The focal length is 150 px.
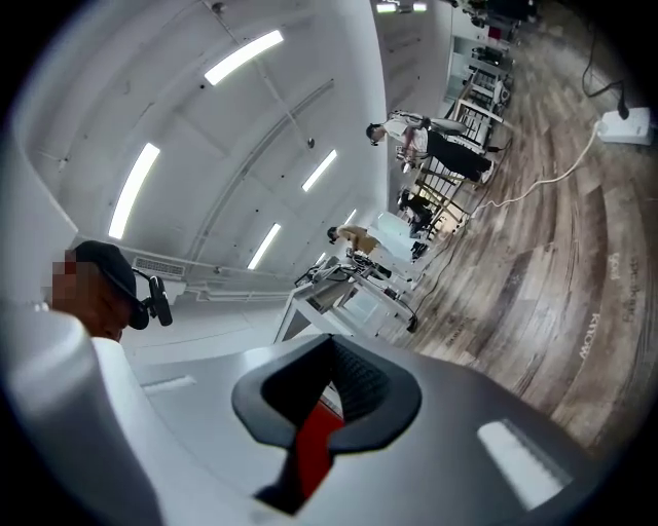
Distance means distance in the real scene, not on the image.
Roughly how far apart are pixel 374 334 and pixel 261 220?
3.39 m

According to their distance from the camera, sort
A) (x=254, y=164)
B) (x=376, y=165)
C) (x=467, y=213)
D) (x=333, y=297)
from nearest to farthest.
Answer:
(x=333, y=297)
(x=467, y=213)
(x=254, y=164)
(x=376, y=165)

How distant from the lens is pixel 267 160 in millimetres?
2709

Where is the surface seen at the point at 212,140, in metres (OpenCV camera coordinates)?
(-1.802, -1.757, 1.648)

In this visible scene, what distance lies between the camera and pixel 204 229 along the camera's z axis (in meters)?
2.25

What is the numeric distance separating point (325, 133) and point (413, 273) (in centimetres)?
359.6

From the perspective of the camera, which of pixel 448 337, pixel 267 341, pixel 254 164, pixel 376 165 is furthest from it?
pixel 376 165

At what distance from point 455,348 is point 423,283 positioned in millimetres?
1309

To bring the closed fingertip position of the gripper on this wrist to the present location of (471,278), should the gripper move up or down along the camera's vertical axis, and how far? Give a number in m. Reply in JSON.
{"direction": "down", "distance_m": 0.058}

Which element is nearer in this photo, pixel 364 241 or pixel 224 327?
pixel 364 241

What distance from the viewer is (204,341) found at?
2038 millimetres

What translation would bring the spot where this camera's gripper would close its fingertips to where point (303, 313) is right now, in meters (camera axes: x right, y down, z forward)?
(-0.153, 0.254, 0.712)

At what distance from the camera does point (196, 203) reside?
2.03m

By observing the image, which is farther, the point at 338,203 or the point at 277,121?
the point at 338,203

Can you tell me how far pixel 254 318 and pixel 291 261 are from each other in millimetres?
2518

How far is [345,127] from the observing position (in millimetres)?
3270

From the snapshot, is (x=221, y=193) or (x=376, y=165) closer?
(x=221, y=193)

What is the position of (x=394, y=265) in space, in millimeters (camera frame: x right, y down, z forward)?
(793, 101, 1949)

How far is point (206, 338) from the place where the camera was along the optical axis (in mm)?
2114

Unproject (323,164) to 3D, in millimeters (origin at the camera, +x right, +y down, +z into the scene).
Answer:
(-204, -1933, 2967)

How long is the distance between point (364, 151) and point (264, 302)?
536.1 centimetres

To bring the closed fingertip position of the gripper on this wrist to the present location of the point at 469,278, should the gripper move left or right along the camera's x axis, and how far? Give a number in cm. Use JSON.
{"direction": "right", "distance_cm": 74.1}

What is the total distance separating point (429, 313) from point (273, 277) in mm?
4890

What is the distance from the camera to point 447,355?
46.6cm

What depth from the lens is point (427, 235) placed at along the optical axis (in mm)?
3182

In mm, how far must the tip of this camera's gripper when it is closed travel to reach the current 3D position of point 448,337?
736

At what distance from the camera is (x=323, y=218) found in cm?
553.8
